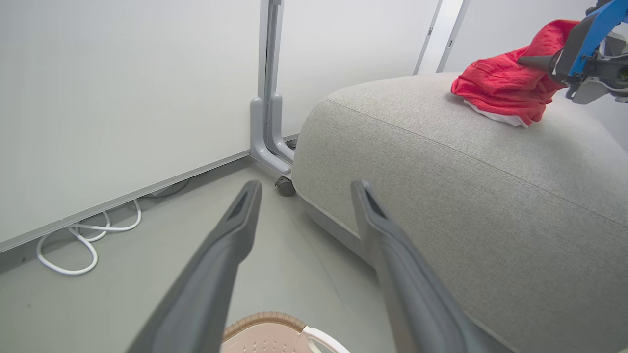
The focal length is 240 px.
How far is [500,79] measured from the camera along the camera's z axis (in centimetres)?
35.7

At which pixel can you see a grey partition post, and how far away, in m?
(267,98), 0.707 m

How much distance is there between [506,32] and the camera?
1.01 m

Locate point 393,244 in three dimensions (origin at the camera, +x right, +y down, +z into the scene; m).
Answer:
(0.021, 0.021, 0.064)

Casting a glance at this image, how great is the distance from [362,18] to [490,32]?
0.66 m

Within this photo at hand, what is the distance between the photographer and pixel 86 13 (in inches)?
13.36

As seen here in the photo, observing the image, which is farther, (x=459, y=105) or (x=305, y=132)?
(x=305, y=132)

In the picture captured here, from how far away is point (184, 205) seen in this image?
61.7 cm

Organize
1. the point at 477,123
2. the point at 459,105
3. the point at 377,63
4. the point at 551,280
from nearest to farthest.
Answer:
the point at 551,280 → the point at 477,123 → the point at 459,105 → the point at 377,63

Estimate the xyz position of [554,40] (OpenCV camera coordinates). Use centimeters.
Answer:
(34.6, -18.4, 32.3)

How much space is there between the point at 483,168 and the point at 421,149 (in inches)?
3.09

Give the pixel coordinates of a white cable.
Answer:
(84, 240)

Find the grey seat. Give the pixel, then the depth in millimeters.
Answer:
(466, 196), 305 millimeters

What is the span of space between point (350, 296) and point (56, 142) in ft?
1.97

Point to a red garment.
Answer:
(500, 88)

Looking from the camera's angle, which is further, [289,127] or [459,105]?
[289,127]

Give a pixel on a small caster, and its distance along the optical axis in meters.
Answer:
(284, 186), 0.694 meters

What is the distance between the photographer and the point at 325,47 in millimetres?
785

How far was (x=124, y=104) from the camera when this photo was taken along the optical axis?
0.44 meters

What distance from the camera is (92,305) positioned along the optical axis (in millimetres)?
393

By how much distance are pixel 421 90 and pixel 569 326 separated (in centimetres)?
40.5

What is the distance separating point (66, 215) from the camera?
0.44m
